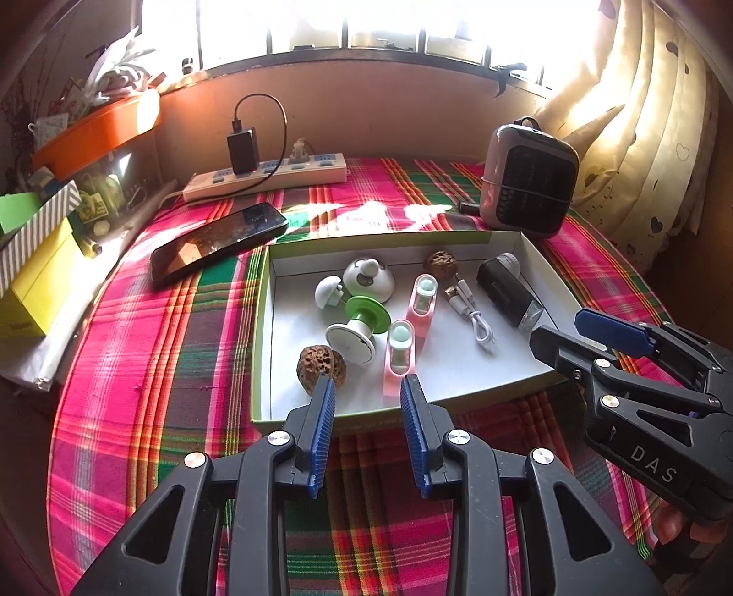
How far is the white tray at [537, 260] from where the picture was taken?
8.9 in
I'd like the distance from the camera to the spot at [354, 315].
7.2 in
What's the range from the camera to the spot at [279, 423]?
4.8 in
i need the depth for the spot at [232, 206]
13.3 in
